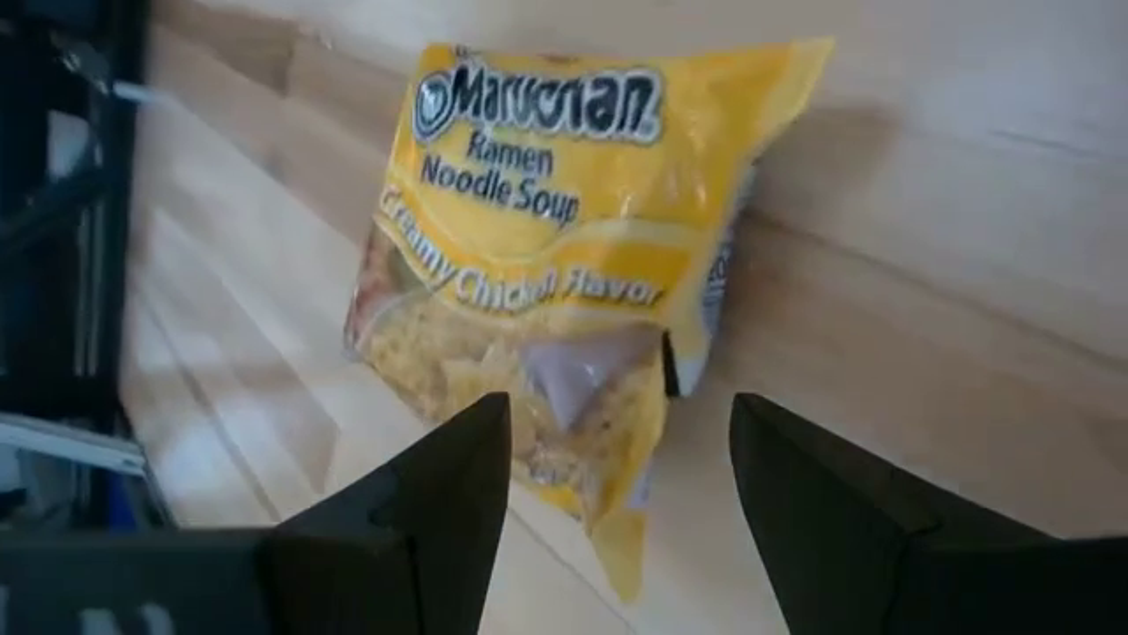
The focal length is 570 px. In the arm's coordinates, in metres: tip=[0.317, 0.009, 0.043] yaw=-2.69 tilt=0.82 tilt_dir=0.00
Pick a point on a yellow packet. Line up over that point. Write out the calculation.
Yellow packet: at (541, 281)
Going straight down, the gripper lands at: (670, 408)
Gap right in the image ≈ -0.031 m
Gap up in the image ≈ 0.027 m
Image right, in the arm's axes = (cos(yaw), sin(yaw)) = (cos(-2.69), sin(-2.69)) = (-0.900, -0.436)
Image up, in the arm's axes = (-sin(yaw), cos(yaw)) = (0.436, -0.900)
Move = gap right × image right + gap up × image up = -0.031 × (-0.900, -0.436) + 0.027 × (0.436, -0.900) = (0.040, -0.011) m
New position = tip + move = (0.317, 0.009) + (0.040, -0.011) = (0.357, -0.002) m
Distance to move = √(0.040² + (-0.011)²) = 0.041 m
Already lined up (within 0.02 m)? 0.041 ≥ 0.02, so no
